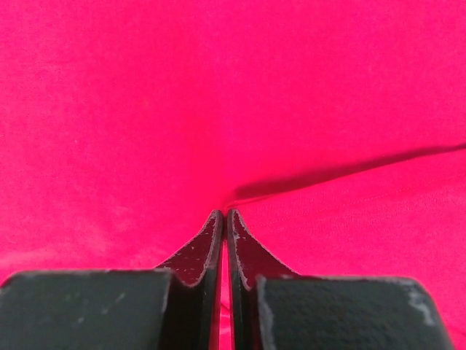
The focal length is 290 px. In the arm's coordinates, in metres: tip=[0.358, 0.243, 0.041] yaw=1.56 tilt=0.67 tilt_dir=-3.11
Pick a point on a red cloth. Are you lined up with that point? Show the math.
Red cloth: pixel (311, 116)
Spot straight below the gripper: (227, 204)
Error right in the picture ≈ 0.045 m
Error up in the picture ≈ 0.051 m
Picture right, in the arm's axes = (cos(yaw), sin(yaw)) = (cos(1.56), sin(1.56)) = (0.011, 1.000)
Picture up, in the arm's axes = (-sin(yaw), cos(yaw)) = (-1.000, 0.011)
Move = error right * picture right + error up * picture up = 0.045 * (0.011, 1.000) + 0.051 * (-1.000, 0.011) = (-0.051, 0.046) m
New position = tip + move = (0.358, 0.243) + (-0.051, 0.046) = (0.307, 0.289) m
Distance to move = sqrt((-0.051)^2 + 0.046^2) = 0.069 m
Lined up (within 0.02 m)? 0.069 >= 0.02, so no
